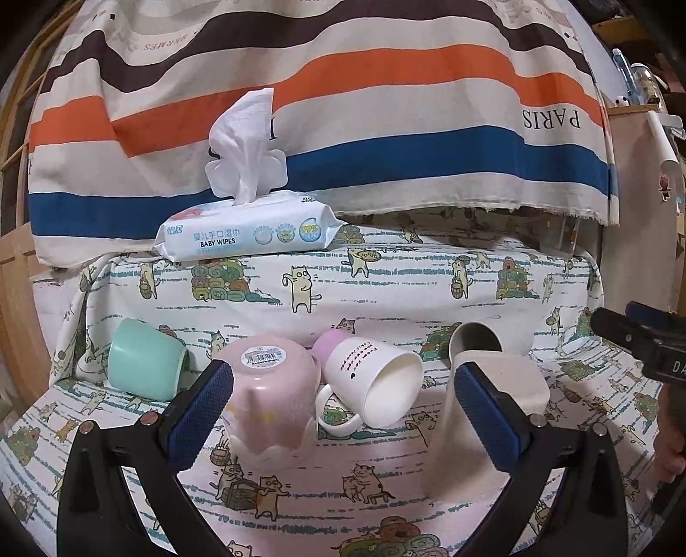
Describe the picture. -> Several cups lie or stand on a cat-print cloth in front of a gripper, with a pack of baby wipes and a striped cloth behind them.
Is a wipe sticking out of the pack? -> Yes, a white one
Between the pink cup seen at (272,394) and the mint cup seen at (144,364), what's the distance? I need it in mm. -> 187 millimeters.
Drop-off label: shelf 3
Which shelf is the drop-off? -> Shelf 3
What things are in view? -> Cups, baby wipes, printed cloths, gripper jaws
What depth would a depth sensor at the camera report for the beige cup seen at (463,444)? I need it in mm. -> 122 millimeters.
